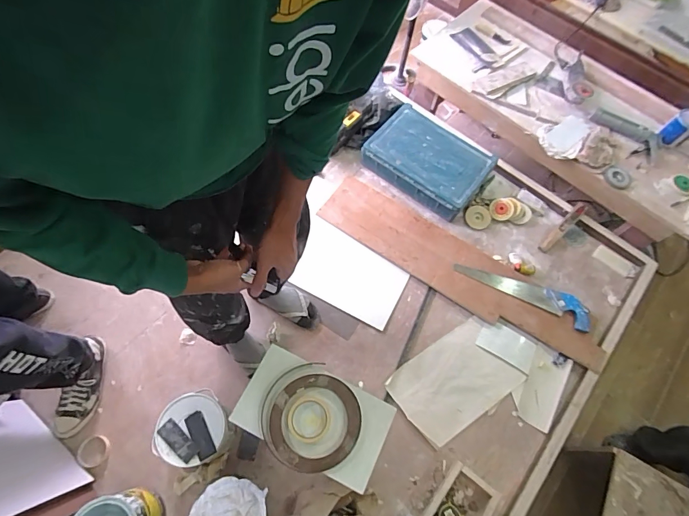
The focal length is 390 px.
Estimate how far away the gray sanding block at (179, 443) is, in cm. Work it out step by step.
Opposite edges: (162, 424), (193, 457)
True span ≈ 11.3 cm
Apparent span = √((193 − 162)² + (457 − 424)²) = 45 px
Depth = focal length × true span ÷ apparent span = 390 × 11.3 ÷ 45 = 97.9 cm
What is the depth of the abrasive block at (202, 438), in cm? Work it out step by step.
Opposite edges: (191, 413), (209, 457)
True span ≈ 11.9 cm
Apparent span = √((209 − 191)² + (457 − 413)²) = 48 px
Depth = focal length × true span ÷ apparent span = 390 × 11.9 ÷ 48 = 96.7 cm
